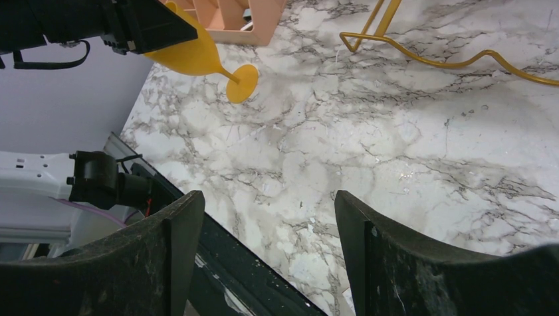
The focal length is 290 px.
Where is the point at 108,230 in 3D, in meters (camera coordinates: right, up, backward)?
(-0.388, -0.164, -0.650)

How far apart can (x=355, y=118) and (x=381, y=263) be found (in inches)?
12.06

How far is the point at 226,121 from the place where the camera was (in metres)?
0.514

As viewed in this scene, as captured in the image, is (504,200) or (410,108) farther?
(410,108)

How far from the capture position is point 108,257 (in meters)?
0.068

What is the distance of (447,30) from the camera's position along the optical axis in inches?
12.99

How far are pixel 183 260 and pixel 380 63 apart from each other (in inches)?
13.57

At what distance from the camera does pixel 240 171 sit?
46.1 centimetres

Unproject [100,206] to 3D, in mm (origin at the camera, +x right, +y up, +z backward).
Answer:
(-315, -85, -505)

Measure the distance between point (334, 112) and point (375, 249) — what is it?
31.8cm

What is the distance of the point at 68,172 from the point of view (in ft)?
1.504

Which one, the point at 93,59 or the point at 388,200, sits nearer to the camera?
the point at 388,200

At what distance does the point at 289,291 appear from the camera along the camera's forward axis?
1.174 feet

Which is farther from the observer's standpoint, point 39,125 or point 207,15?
point 39,125

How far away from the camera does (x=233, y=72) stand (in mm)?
541

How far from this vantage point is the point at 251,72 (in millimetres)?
506

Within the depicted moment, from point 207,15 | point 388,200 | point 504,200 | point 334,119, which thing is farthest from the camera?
point 207,15

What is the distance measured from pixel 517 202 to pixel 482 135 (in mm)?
69

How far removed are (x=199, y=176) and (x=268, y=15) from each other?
304 millimetres

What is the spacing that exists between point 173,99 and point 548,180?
62.9cm

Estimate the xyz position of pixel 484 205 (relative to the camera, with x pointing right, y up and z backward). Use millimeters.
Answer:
(192, -45, -266)

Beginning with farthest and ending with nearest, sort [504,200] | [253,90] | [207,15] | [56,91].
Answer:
[56,91]
[207,15]
[253,90]
[504,200]

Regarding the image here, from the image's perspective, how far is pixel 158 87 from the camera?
69.6 centimetres
